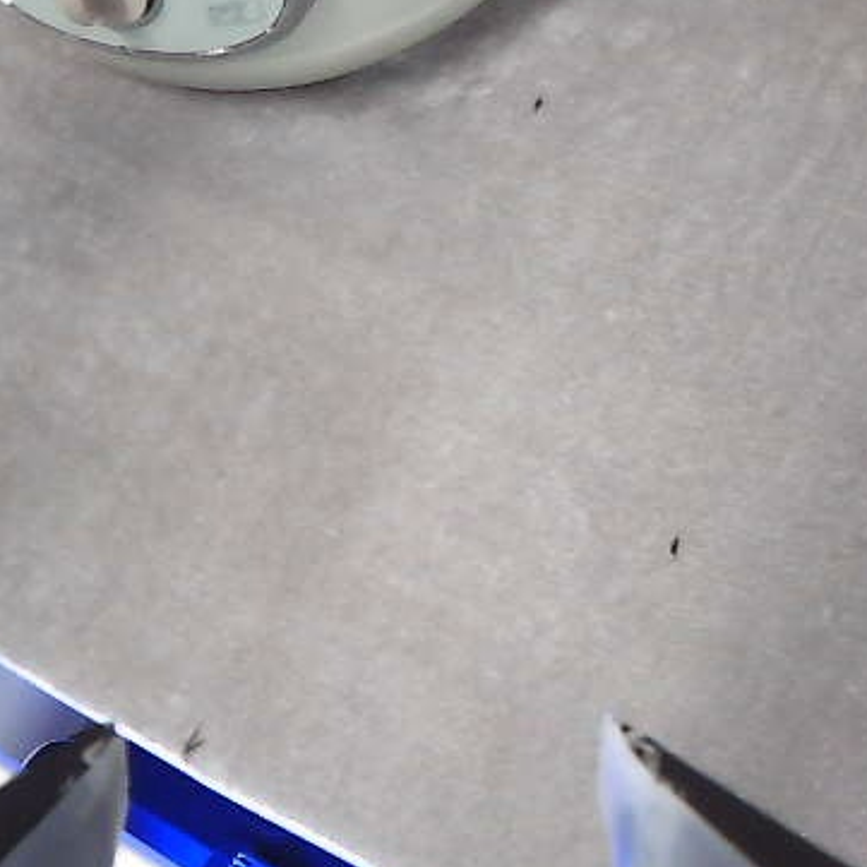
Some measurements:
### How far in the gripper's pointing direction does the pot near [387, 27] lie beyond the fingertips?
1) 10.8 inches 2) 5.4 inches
1

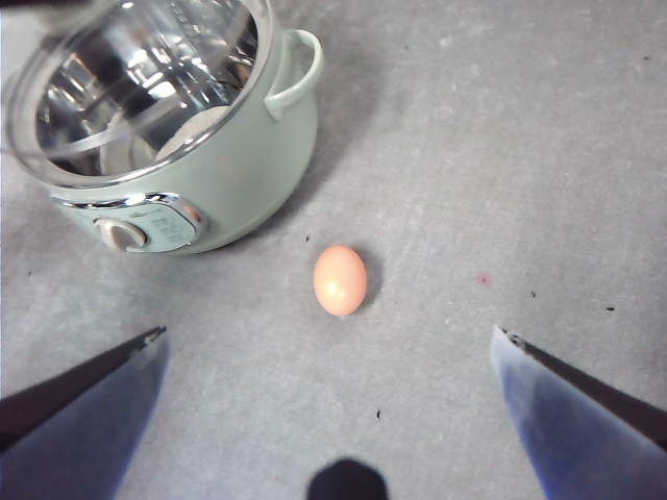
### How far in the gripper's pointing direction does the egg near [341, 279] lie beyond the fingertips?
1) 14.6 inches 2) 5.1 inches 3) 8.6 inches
3

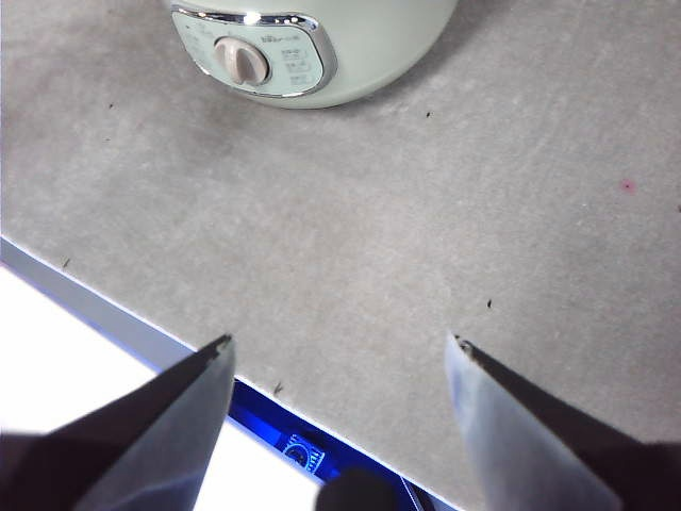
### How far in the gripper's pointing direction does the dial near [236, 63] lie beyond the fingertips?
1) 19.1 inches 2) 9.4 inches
2

